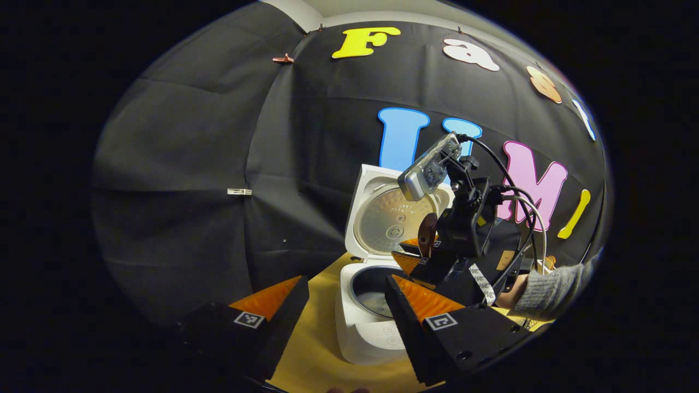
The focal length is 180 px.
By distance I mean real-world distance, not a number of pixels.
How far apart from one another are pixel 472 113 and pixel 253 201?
0.879 metres

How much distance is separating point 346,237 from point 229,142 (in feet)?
1.752

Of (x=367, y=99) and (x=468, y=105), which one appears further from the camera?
(x=367, y=99)

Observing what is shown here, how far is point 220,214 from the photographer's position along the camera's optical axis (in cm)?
50.7

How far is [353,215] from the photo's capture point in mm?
354

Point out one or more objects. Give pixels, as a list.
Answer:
- grey sleeve (551,289)
- spoon (427,234)
- white rice cooker (363,333)

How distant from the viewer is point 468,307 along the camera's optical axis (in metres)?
0.063

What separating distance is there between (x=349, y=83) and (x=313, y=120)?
0.217 metres

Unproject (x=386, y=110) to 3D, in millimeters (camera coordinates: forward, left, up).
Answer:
(492, -123, 336)

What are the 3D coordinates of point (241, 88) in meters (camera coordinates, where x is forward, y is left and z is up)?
(0.409, 0.388, 0.459)

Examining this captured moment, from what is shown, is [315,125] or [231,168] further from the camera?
[315,125]

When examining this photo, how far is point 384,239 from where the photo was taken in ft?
1.336

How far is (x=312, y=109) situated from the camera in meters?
0.584

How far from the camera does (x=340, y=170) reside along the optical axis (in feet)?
2.040

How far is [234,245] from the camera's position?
572mm

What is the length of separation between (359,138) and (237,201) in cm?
51.9

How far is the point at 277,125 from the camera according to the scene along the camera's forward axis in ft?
1.966

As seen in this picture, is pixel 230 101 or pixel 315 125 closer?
pixel 230 101
